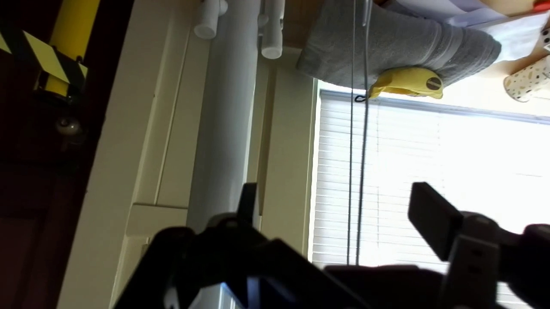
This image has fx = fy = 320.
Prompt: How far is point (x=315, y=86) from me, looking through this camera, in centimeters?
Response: 89.3 centimeters

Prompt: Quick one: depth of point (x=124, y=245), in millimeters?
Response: 756 millimeters

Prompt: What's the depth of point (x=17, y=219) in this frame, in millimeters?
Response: 779 millimeters

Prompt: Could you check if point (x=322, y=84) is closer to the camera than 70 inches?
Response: yes

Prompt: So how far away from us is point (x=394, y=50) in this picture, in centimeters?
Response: 66.9 centimeters

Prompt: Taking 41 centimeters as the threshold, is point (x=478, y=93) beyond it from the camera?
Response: yes

